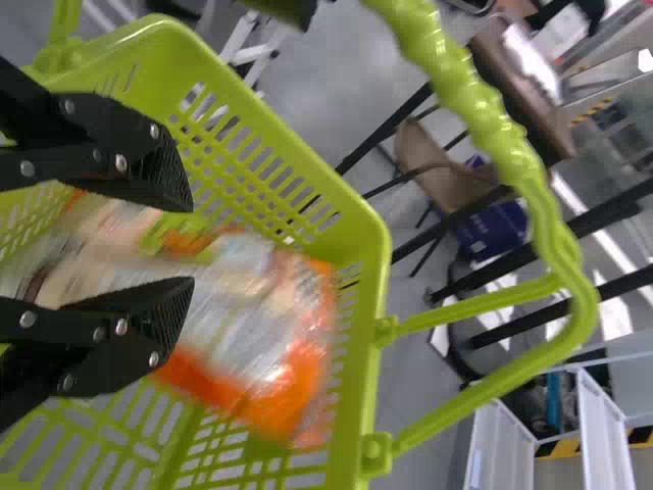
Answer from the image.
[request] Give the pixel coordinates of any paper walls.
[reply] No paper walls visible
